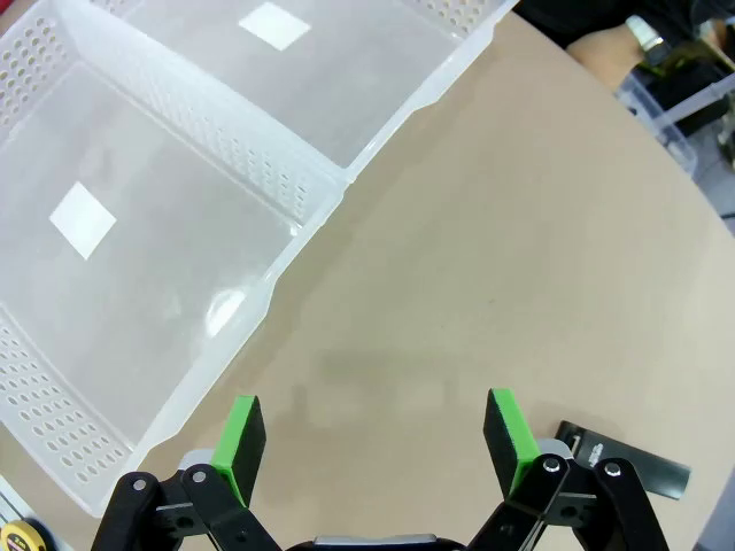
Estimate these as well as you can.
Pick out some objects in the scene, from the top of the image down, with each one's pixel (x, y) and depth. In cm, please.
- clear plastic bin: [343, 76]; 28.5 cm
- clear plastic bin: [632, 93]; 137.9 cm
- white plastic basket: [163, 163]; 25.5 cm

